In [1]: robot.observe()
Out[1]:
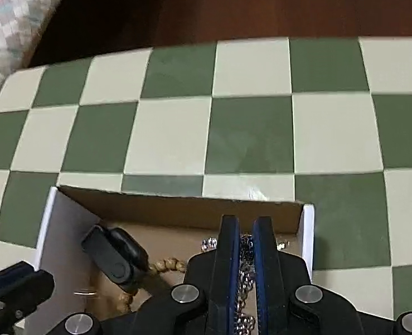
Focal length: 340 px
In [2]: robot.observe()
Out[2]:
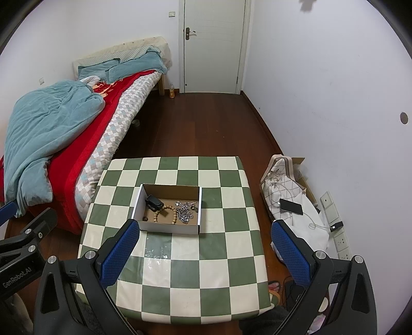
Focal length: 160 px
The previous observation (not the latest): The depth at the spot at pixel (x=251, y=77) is 33 cm.
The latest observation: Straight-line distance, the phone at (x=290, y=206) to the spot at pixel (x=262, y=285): 55 cm.
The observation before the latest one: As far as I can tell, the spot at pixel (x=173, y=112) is 33 cm from the camera.
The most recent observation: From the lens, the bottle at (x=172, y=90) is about 204 cm away.
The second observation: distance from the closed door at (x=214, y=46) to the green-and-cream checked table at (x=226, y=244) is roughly 231 cm
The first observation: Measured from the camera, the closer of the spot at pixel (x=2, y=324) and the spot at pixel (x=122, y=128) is the spot at pixel (x=2, y=324).
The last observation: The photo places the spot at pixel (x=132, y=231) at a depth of 10 cm.
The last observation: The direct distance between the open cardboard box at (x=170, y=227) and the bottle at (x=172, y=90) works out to 217 cm.
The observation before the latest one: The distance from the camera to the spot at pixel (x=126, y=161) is 32 cm.
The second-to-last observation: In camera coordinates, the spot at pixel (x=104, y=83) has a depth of 37 cm.
